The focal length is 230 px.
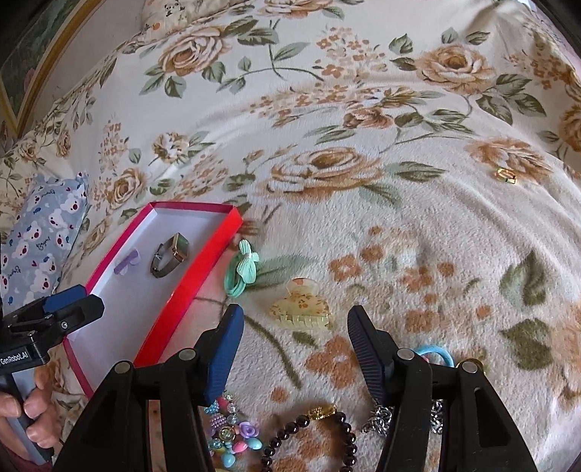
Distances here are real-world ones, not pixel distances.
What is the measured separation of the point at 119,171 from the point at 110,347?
503mm

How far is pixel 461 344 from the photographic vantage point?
109mm

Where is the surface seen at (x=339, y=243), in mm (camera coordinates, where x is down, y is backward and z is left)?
(6, -203, -43)

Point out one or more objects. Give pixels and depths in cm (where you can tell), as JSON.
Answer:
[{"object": "small gold ring", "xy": [505, 175]}, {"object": "mint hair tie", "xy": [241, 273]}, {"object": "silver chain", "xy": [380, 421]}, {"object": "blue pillow", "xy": [42, 239]}, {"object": "fleecy blanket", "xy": [364, 224], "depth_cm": 20.6}]

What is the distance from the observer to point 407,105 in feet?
1.09

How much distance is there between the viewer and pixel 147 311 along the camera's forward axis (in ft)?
0.73

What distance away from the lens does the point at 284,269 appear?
0.676 ft

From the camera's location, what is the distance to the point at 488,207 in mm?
162

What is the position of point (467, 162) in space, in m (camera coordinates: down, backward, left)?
(-0.093, -0.212, -0.215)

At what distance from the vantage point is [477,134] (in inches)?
9.61

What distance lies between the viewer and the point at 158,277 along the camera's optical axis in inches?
10.08

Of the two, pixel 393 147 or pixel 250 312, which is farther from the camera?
pixel 393 147

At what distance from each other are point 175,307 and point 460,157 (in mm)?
364

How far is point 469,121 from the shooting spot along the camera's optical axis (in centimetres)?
26.9

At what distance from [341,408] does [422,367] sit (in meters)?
0.08

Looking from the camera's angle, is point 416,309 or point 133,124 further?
point 133,124

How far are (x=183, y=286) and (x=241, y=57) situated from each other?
47.1 centimetres

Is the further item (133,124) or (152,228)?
(133,124)
